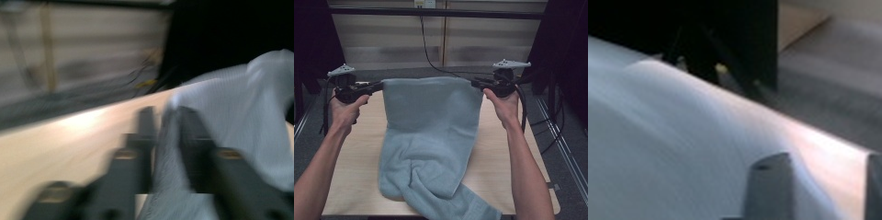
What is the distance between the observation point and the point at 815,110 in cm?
164.2

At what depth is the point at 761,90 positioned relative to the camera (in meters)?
1.578

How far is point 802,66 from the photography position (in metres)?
1.886

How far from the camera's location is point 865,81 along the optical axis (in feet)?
5.696

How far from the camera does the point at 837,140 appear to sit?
0.490 metres

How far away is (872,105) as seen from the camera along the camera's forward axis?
160.9 centimetres

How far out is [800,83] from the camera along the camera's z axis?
70.22 inches

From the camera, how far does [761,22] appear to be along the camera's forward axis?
1468mm

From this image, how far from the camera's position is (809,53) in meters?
1.964
